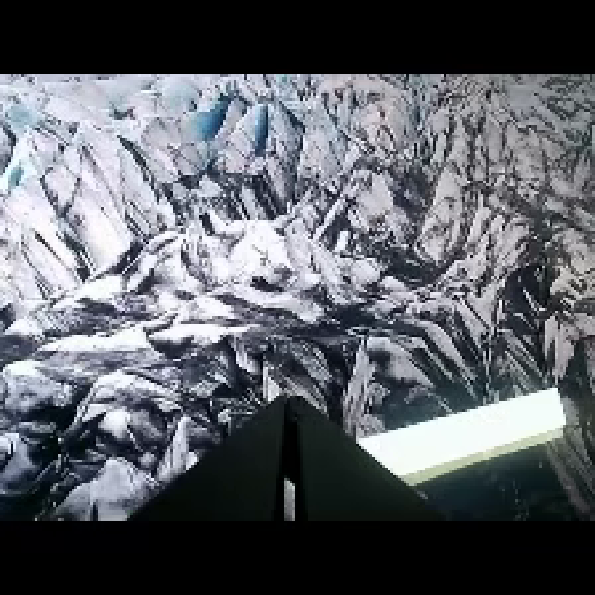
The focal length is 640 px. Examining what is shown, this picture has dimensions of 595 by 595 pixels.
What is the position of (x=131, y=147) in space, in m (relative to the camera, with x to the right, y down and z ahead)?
(-0.119, -0.130, 0.515)

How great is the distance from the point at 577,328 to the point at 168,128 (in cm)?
47.8

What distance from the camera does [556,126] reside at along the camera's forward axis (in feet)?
2.456

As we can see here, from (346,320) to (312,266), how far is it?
0.057 m

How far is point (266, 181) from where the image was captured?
56.4 cm

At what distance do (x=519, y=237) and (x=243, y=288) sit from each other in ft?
1.081

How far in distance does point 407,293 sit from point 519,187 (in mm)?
207

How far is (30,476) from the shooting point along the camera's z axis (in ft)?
1.439

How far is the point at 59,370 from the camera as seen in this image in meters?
0.461

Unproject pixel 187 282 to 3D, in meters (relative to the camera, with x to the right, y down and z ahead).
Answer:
(-0.073, -0.021, 0.515)

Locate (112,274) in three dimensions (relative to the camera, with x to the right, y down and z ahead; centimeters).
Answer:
(-12.7, -2.6, 49.0)

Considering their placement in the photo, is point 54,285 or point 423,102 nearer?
point 54,285

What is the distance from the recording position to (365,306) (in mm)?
585

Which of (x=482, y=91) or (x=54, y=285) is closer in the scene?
(x=54, y=285)

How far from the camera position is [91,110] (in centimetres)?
50.7

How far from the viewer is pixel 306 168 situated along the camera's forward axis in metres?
0.585

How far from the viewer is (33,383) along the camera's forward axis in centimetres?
45.1

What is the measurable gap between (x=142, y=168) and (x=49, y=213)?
0.084 metres

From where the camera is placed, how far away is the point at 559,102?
2.491 feet

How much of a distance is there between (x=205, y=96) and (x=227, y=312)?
190mm

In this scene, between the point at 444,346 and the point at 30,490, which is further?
the point at 444,346
